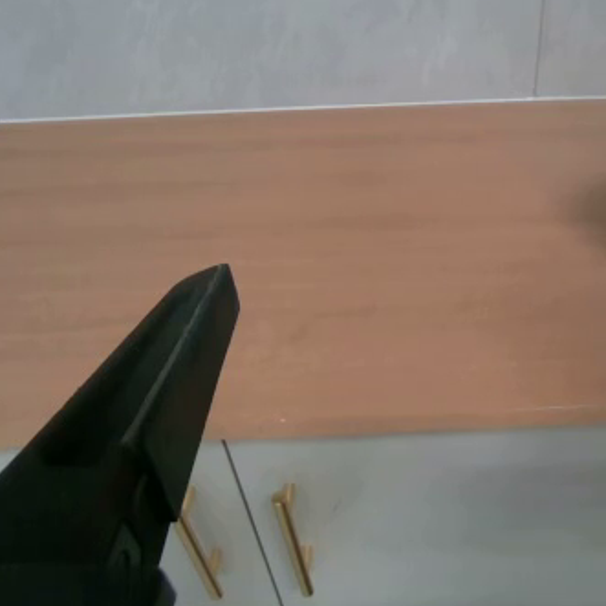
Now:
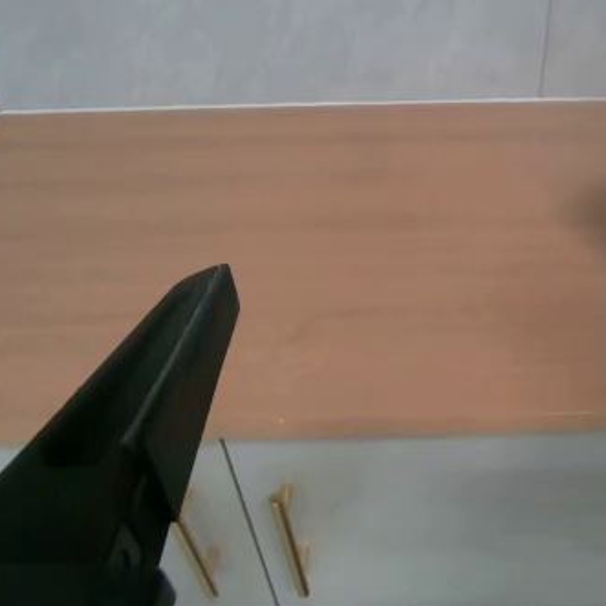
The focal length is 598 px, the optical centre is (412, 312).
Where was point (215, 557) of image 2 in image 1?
[218, 558]
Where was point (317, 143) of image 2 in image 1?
[313, 146]
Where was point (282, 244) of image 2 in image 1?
[281, 246]
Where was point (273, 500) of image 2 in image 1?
[276, 500]
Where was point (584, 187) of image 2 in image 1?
[580, 185]
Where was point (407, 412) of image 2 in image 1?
[407, 410]
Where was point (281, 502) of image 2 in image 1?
[283, 501]
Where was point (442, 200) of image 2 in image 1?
[438, 200]
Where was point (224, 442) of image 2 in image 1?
[226, 442]
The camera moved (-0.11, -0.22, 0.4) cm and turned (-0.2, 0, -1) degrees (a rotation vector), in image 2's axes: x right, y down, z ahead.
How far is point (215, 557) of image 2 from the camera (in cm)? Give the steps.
Match in image 1: (218, 558)
Lens distortion: small
With the camera's turn undone = (218, 558) rotated by (0.2, 0, 1) degrees = (214, 552)
Shift in y = 552 − 557 = -5 px, too small to triangulate
Depth by eye ≈ 49.7 cm
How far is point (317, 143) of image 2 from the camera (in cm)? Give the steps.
Match in image 1: (313, 146)
Lens distortion: small
With the camera's turn undone = (313, 146) rotated by (0.2, 0, 1) degrees = (316, 142)
Shift in x = 316 − 317 = -1 px, too small to triangulate
Depth by eye ≈ 72.6 cm
